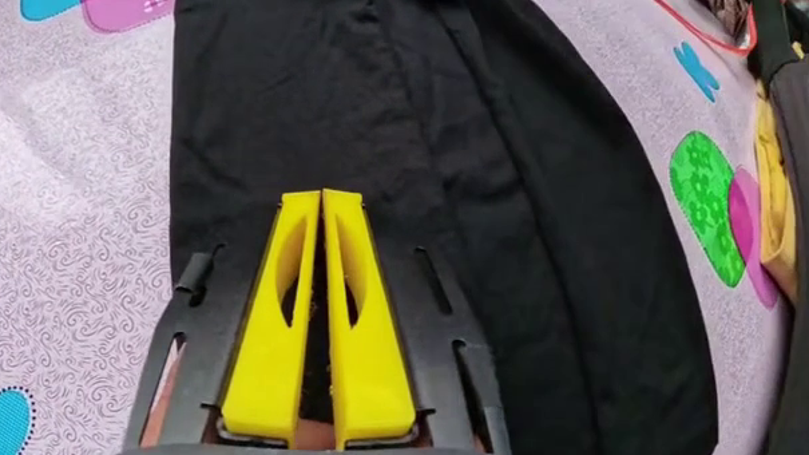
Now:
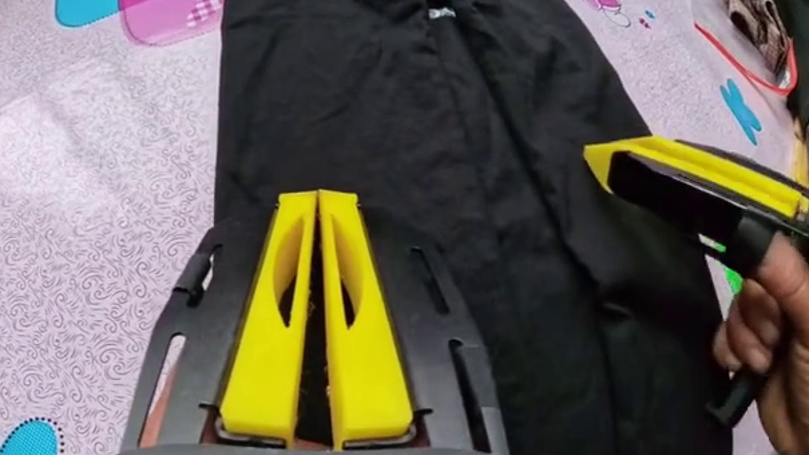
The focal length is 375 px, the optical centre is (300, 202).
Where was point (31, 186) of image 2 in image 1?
[0, 168]
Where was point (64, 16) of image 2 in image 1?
[29, 11]
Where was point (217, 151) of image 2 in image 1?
[172, 121]
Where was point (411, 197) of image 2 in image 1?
[356, 152]
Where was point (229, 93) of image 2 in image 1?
[183, 68]
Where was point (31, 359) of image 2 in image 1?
[2, 330]
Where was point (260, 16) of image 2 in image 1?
[211, 0]
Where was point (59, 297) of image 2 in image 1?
[28, 268]
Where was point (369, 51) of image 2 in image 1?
[315, 24]
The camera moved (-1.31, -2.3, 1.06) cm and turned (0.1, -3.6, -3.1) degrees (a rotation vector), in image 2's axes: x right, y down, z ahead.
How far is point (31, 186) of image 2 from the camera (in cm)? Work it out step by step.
Same point in image 1: (0, 168)
Lens distortion: too large to triangulate
Estimated depth ≈ 20.7 cm
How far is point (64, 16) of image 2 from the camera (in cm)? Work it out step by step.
Same point in image 1: (29, 11)
Lens distortion: too large to triangulate
Estimated depth ≈ 27.4 cm
